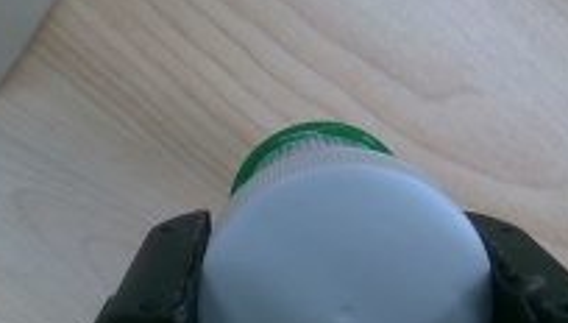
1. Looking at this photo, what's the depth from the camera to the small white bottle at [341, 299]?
8.1cm
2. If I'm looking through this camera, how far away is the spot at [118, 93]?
21.2cm
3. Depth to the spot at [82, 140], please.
21.5cm
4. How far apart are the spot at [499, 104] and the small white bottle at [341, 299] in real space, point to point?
15.0cm
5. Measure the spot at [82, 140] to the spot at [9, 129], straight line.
2.6cm
